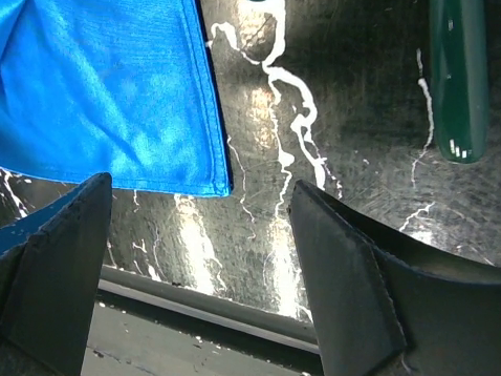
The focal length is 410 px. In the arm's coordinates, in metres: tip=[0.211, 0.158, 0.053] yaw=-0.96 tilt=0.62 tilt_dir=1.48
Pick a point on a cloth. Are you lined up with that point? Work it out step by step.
Cloth: pixel (33, 26)
Spot straight below the gripper: (244, 136)
Gap right in the picture ≈ -0.116 m
Gap up in the picture ≈ 0.038 m
Picture right, in the arm's axes = (cos(yaw), sin(yaw)) = (cos(-0.96), sin(-0.96)) = (0.574, -0.819)
Picture up, in the arm's axes = (-sin(yaw), cos(yaw)) = (0.819, 0.574)
Move = gap right · picture right + gap up · picture up = -0.116 · (0.574, -0.819) + 0.038 · (0.819, 0.574) = (-0.035, 0.117) m
Target = tip + move = (0.211, 0.158) + (-0.035, 0.117) = (0.176, 0.275) m
Distance to move = √((-0.035)² + 0.117²) = 0.122 m
Lined up (within 0.02 m)? 0.122 ≥ 0.02, so no
